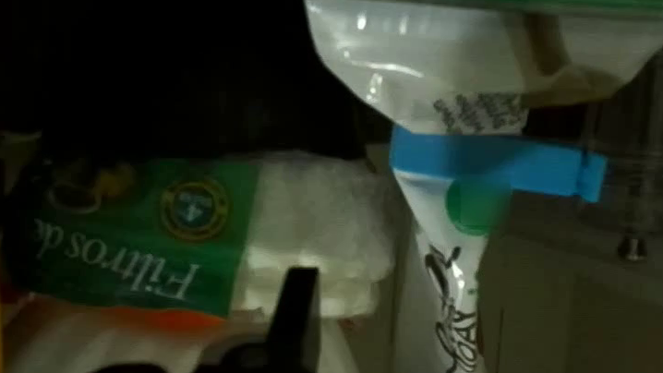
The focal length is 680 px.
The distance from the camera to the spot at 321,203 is 19cm.
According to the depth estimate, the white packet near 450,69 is 17cm from the camera.
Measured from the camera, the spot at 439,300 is 21cm away.
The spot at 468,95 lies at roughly 17cm from the camera.
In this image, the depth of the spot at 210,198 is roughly 17cm.
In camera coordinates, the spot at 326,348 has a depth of 22cm.
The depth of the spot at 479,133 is 18cm.
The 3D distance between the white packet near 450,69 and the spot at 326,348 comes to 10cm.
